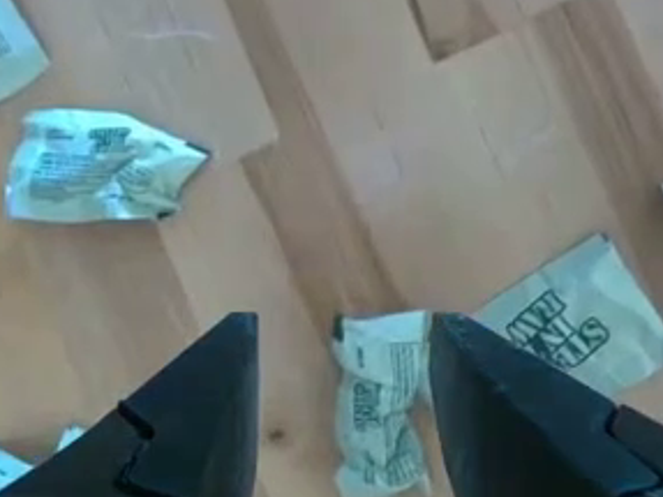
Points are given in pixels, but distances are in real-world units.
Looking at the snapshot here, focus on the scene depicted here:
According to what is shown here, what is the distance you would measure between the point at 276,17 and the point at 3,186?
9.7cm

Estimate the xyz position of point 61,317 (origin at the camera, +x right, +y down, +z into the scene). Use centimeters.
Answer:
(-8.0, 2.0, 21.9)

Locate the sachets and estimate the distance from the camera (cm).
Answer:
(98,165), 20.3 cm

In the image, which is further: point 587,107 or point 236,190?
point 236,190

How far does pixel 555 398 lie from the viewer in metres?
0.080

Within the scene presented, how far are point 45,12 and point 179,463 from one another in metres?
0.186

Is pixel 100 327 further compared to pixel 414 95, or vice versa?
pixel 100 327

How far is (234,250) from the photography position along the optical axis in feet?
0.671

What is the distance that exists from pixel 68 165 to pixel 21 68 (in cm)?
3.5

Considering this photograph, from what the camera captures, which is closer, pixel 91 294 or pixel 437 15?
pixel 437 15

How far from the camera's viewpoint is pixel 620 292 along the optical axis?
18.1 cm

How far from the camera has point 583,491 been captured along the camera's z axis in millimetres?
67

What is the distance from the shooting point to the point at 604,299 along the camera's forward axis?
18.2cm

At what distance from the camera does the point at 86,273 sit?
0.216m

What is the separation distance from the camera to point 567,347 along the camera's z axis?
18.4 centimetres

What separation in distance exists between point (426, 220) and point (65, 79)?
0.364 feet

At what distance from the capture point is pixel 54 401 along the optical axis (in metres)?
0.222

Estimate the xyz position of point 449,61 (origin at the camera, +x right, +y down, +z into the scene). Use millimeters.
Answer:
(29, -46, 187)
